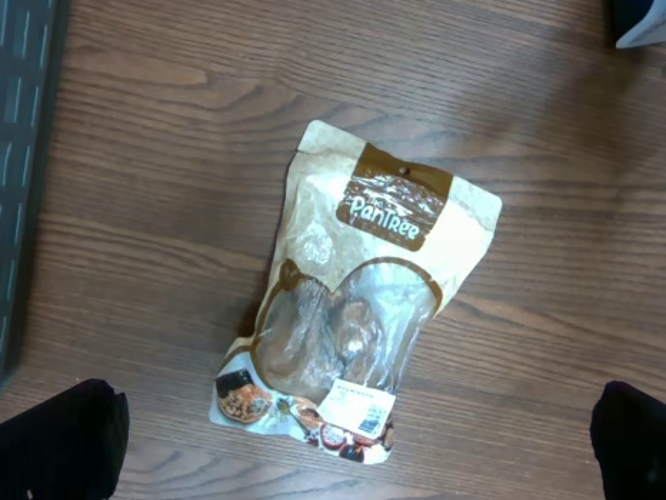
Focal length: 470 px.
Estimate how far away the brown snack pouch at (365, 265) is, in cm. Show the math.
Real size ~ 21.6 cm
Opposite edges: (295, 438), (407, 163)
Size in pixels = sqrt((407 - 295)**2 + (438 - 163)**2) = 297 px
Distance from the camera = focal length * real size / size in pixels = 470 * 21.6 / 297 = 34.2 cm
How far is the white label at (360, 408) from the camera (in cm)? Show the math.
Real size ~ 4.6 cm
Opposite edges: (327, 396), (386, 418)
Size in pixels = sqrt((386 - 327)**2 + (418 - 396)**2) = 63 px
Distance from the camera = focal length * real size / size in pixels = 470 * 4.6 / 63 = 34.3 cm
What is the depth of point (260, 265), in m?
0.348
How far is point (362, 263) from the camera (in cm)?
33.2
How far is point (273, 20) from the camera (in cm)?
33.2
